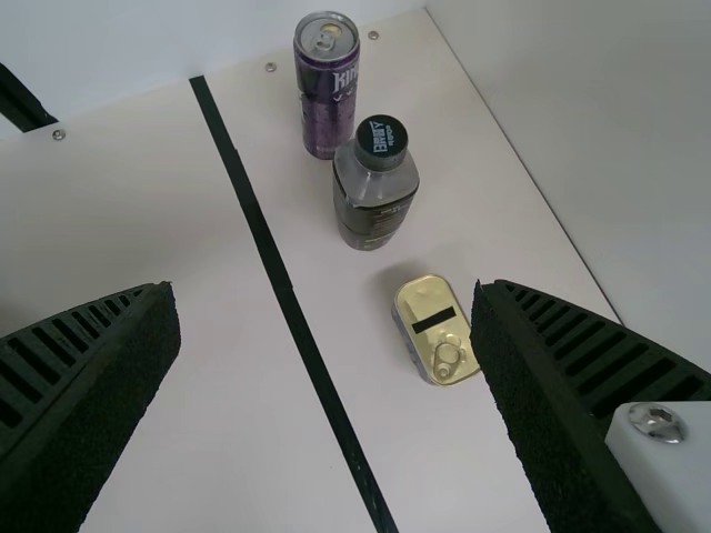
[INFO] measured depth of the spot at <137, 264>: 451mm.
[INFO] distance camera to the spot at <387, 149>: 317mm.
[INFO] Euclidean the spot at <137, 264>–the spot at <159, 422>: 161mm.
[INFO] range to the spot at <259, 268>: 456mm.
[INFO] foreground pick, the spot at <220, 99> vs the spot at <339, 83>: The spot at <339, 83>.
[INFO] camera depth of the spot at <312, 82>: 382mm.
